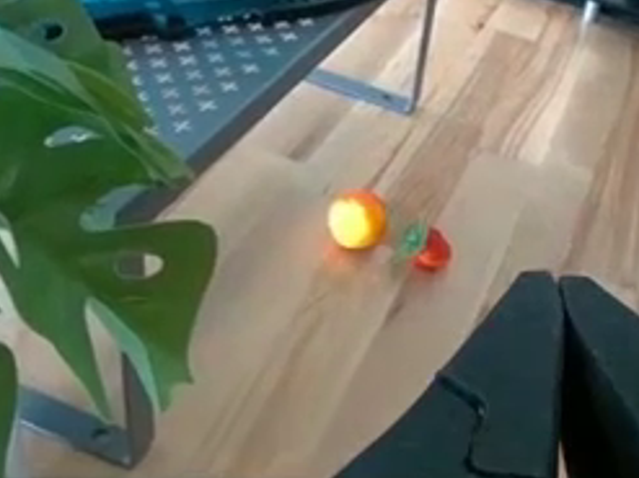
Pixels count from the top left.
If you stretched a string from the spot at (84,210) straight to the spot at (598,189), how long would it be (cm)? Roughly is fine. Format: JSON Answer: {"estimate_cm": 39}
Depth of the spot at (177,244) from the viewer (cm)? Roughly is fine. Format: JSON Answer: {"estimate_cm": 24}
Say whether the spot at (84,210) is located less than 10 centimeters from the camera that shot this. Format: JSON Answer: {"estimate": false}
